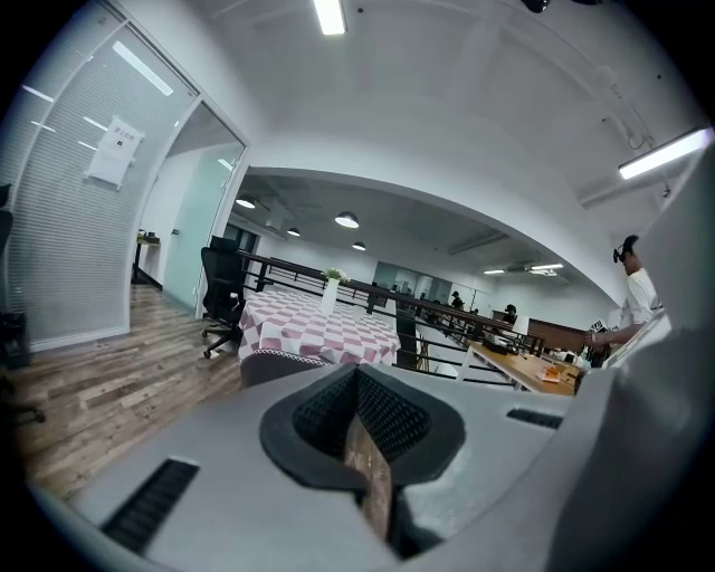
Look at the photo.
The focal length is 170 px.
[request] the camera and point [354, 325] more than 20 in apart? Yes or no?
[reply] yes
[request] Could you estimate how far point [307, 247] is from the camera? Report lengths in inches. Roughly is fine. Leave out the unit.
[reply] 235
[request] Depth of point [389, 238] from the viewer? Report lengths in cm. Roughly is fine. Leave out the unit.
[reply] 564
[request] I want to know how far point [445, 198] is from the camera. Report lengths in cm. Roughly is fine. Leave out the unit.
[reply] 162
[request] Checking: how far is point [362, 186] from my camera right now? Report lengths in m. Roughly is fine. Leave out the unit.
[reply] 1.84
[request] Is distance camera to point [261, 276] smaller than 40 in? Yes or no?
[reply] no
